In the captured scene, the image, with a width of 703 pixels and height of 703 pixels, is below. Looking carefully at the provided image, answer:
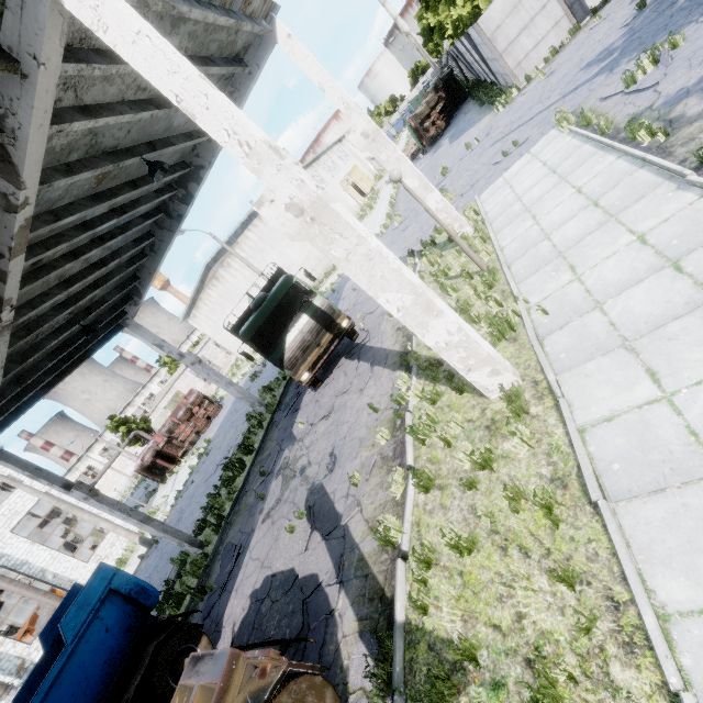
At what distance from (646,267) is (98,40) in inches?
346

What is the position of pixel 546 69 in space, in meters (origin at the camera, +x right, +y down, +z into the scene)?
(8.94, -12.93, 16.12)

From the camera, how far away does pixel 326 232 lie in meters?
4.75

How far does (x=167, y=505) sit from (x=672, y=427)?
27.7m

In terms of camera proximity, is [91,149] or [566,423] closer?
[566,423]

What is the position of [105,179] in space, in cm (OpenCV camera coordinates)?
(-574, -402, 822)

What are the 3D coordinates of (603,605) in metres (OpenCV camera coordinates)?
(2.38, 2.40, 3.32)

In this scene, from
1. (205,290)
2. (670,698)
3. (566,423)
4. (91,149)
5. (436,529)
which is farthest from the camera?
(205,290)

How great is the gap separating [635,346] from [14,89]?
847 cm

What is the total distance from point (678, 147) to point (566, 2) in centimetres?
1610

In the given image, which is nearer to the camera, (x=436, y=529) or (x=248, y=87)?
(x=436, y=529)

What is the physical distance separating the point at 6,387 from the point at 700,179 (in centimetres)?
1705

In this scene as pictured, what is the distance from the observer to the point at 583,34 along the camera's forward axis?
15188 millimetres

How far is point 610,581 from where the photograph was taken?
3.39m

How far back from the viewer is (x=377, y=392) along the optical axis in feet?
31.8

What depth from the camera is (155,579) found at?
1555 centimetres

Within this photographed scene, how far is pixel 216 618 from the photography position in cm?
901

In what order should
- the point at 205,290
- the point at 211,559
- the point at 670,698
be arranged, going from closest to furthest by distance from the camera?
1. the point at 670,698
2. the point at 211,559
3. the point at 205,290

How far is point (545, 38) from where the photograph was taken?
55.4 ft

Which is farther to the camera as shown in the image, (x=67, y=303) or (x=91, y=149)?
(x=67, y=303)

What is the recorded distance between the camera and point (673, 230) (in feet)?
17.4

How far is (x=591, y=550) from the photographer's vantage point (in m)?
3.66

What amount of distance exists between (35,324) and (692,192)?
14.9m
